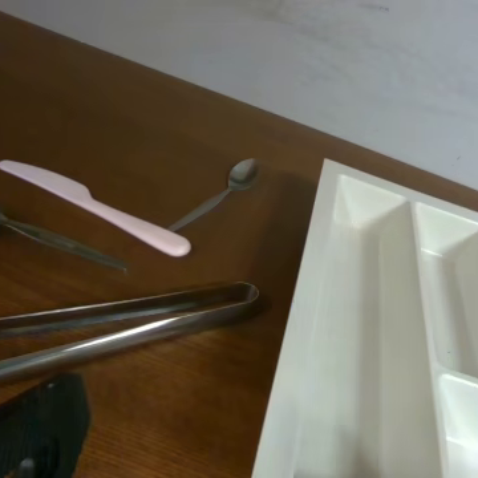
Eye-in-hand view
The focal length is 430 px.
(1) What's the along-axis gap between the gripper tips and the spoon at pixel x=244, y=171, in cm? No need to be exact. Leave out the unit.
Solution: 38
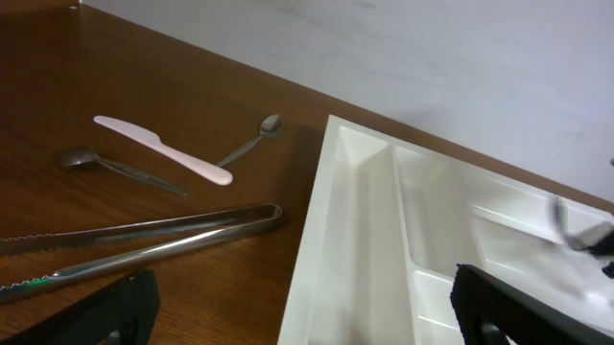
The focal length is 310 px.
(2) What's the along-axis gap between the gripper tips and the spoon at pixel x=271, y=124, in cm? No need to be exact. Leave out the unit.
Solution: 38
